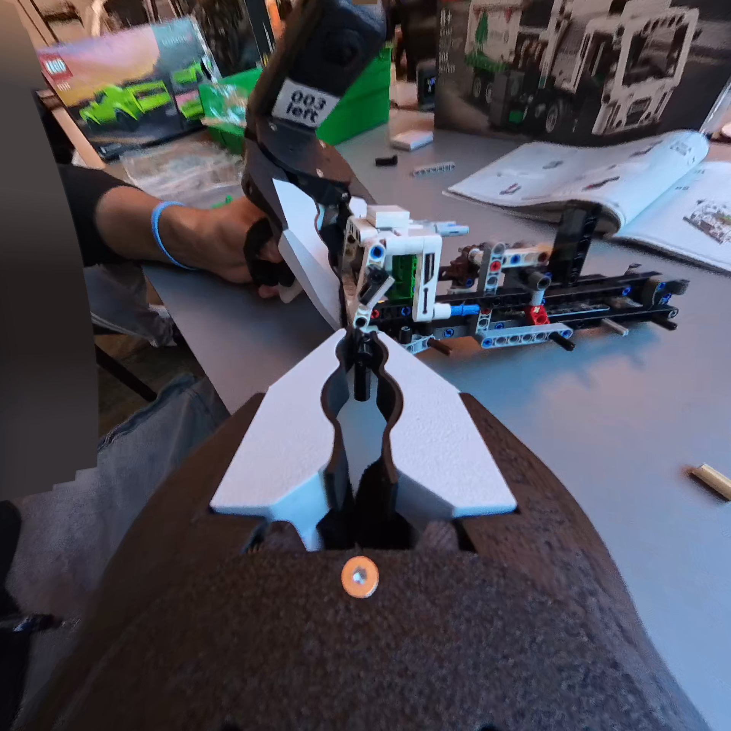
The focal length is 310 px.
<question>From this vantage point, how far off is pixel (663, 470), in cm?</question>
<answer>15.0 centimeters</answer>
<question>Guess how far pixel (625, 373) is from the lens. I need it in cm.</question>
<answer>18.5 centimeters</answer>
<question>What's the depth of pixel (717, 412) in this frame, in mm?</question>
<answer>163 millimeters</answer>
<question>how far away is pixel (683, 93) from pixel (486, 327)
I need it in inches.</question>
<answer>14.1 inches</answer>
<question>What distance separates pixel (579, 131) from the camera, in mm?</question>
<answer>372 millimeters</answer>
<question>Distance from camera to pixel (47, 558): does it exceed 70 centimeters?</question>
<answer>No</answer>
